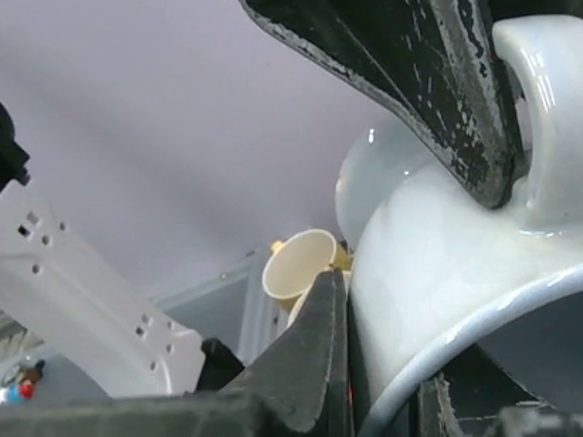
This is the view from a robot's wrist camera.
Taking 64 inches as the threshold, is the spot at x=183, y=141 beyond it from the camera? no
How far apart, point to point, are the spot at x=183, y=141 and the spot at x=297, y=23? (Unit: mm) 592
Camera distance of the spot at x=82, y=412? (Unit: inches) 1.4
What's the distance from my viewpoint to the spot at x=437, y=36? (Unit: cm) 9.5
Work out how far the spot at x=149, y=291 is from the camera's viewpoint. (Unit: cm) 87.4
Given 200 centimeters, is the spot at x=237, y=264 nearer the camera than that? yes
